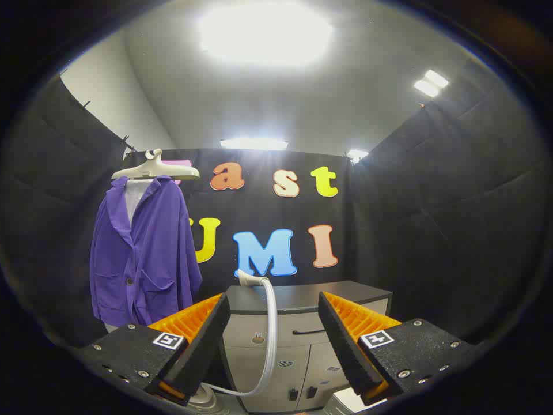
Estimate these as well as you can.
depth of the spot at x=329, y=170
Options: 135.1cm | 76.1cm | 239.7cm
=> 135.1cm
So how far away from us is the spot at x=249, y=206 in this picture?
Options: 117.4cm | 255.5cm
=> 117.4cm
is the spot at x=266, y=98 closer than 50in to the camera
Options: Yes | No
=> No
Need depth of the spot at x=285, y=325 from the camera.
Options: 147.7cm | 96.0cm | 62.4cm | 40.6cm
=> 40.6cm
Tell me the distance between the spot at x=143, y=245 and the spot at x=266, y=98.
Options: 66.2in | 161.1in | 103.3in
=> 103.3in
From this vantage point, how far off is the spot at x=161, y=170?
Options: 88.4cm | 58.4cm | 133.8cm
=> 58.4cm
